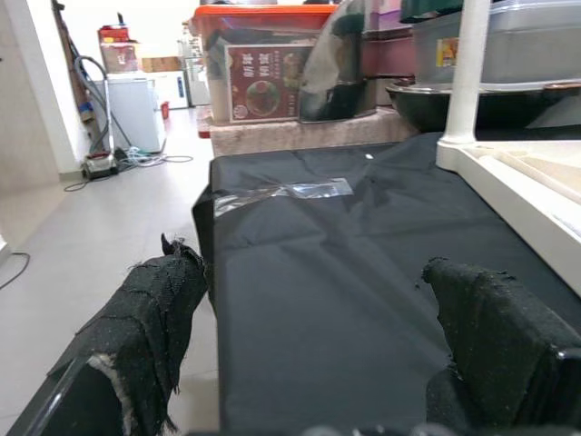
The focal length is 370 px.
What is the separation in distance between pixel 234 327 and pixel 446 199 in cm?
29.2

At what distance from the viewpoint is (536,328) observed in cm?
6.5

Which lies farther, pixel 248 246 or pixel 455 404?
pixel 248 246

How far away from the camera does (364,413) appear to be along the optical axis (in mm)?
175

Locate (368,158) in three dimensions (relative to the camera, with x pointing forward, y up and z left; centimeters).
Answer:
(58.4, 9.3, -11.7)

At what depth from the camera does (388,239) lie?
33.3cm

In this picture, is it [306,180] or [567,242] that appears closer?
[567,242]

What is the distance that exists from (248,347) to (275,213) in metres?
0.20

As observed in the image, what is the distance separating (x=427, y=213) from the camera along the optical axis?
38.4 cm

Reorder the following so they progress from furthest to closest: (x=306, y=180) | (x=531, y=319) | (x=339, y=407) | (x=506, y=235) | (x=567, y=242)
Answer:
1. (x=306, y=180)
2. (x=506, y=235)
3. (x=567, y=242)
4. (x=339, y=407)
5. (x=531, y=319)

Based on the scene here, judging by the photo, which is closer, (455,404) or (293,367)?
(455,404)

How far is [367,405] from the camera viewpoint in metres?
0.18

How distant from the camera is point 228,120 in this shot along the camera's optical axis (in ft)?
3.09

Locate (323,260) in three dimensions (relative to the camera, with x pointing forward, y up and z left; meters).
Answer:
(0.304, -0.035, -0.024)

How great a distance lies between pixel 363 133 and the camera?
0.97m

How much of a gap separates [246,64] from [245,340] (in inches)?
31.61

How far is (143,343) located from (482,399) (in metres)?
0.07

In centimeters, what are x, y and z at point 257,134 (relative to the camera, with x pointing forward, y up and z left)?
(92.3, 20.5, 9.2)

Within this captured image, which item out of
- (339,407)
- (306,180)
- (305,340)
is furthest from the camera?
(306,180)

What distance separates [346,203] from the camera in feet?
1.36

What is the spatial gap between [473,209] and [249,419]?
32.0 cm

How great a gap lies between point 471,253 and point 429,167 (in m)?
0.25

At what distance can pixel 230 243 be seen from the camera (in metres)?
0.34
